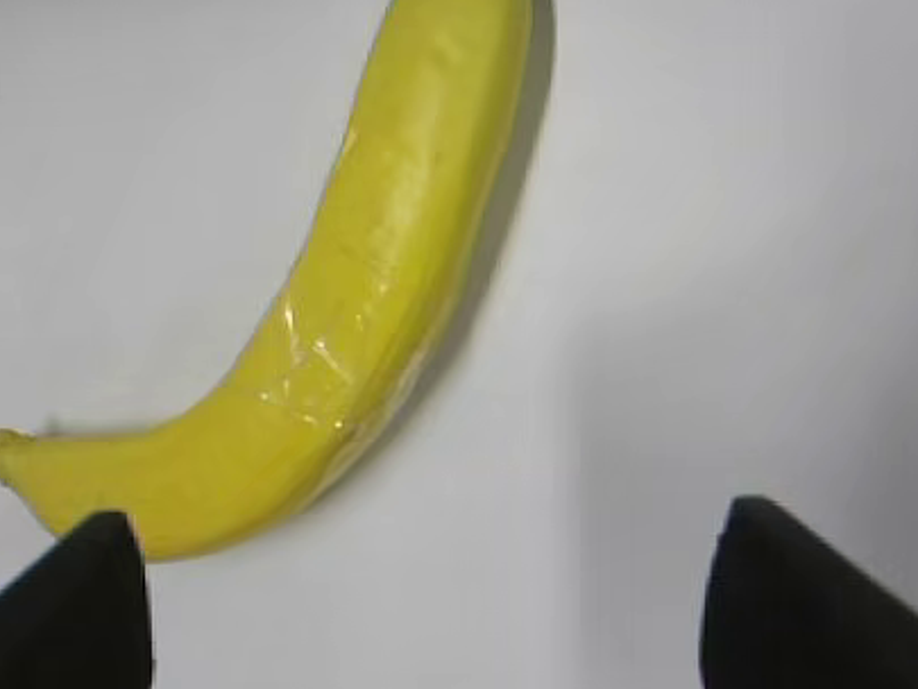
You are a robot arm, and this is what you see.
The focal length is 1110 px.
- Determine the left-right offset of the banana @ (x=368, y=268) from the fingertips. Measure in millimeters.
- Estimate: 11mm left.
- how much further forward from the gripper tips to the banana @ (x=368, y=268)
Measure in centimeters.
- 12.1cm forward.
